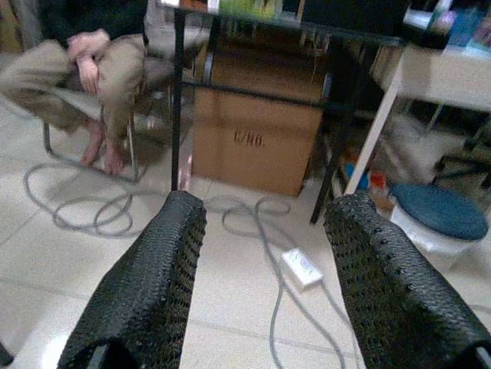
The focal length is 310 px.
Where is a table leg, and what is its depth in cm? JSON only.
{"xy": [370, 50], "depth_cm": 88.7}
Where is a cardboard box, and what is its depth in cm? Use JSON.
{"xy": [253, 141], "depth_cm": 123.2}
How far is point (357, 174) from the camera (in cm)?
108.5
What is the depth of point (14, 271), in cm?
89.3
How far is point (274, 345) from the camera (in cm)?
84.0
